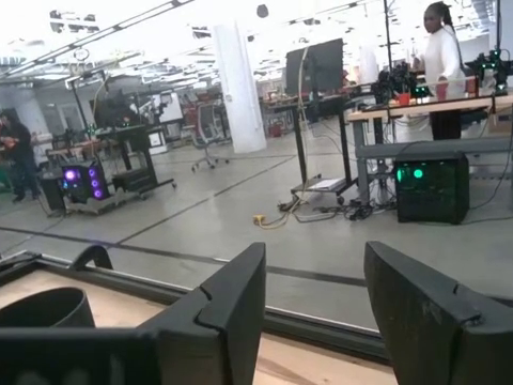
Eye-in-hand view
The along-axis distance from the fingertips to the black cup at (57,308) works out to 14 cm.
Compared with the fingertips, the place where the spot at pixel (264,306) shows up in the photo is lower.
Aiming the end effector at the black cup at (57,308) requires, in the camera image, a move down.
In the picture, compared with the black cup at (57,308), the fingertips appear higher.
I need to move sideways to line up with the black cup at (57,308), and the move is 20 cm left.
